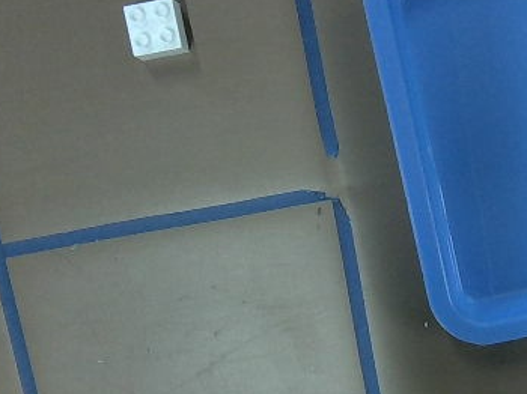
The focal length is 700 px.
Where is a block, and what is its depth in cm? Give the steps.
Position in the image: (157, 26)
Opposite edges: (150, 0), (162, 56)
Apparent size = √((162 - 150)² + (56 - 0)²) = 57 px
Physical size ≈ 3.6 cm
Distance from the camera = focal length × physical size / apparent size = 700 × 3.6 / 57 = 44.2 cm
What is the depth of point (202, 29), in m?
0.464
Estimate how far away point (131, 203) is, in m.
0.479
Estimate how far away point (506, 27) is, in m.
0.459
